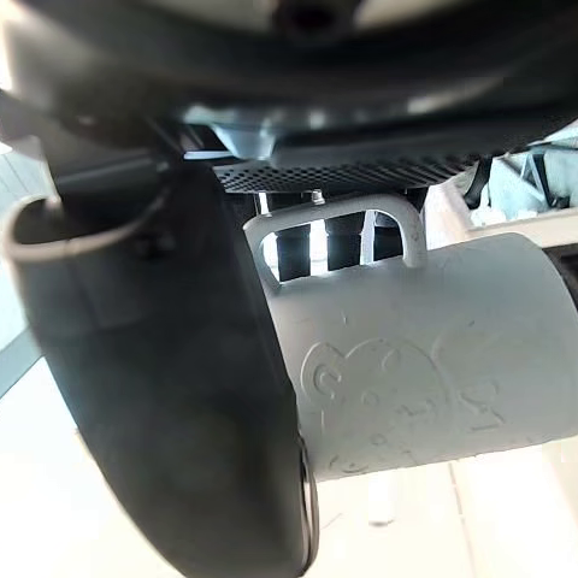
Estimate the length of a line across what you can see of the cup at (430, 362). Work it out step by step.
Physical size ≈ 7.0 cm
Edges: (400, 199), (448, 461)
Size in pixels = √((448 − 400)² + (461 − 199)²) = 266 px
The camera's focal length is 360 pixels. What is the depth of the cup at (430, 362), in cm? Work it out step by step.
Depth = focal length × physical size / size in pixels = 360 × 7.0 / 266 = 9.5 cm
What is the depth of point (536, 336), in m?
0.091
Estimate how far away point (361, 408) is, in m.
0.090
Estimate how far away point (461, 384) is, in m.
0.090
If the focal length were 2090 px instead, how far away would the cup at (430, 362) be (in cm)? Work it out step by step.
Depth = focal length × physical size / size in pixels = 2090 × 7.0 / 266 = 55.0 cm
